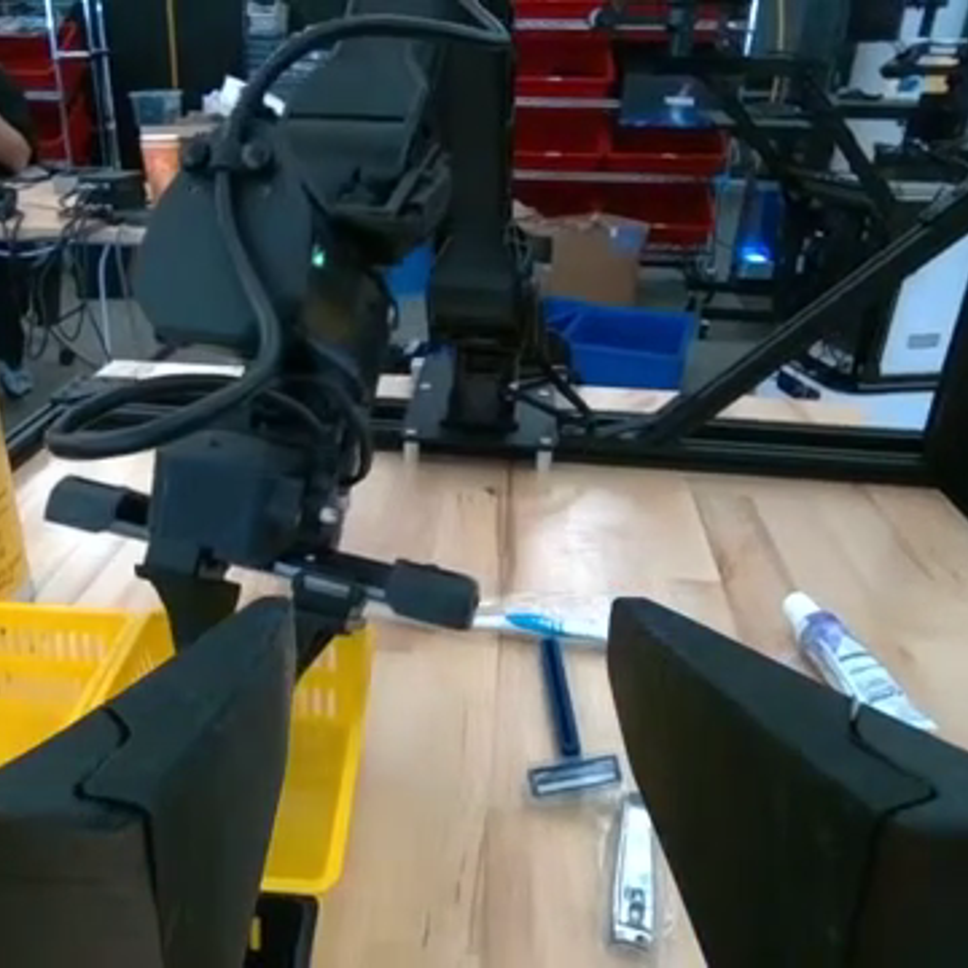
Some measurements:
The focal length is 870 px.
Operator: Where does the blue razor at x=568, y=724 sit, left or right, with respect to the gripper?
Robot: Right
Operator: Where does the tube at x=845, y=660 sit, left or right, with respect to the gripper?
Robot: Right
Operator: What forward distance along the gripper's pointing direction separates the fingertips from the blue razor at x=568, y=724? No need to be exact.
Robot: 263 millimeters
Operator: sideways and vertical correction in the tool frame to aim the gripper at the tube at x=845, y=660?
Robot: Right: 231 millimeters, down: 180 millimeters
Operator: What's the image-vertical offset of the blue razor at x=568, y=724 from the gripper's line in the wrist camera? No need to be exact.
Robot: Down: 195 millimeters
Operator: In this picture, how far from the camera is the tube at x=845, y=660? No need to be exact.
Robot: 449 millimeters
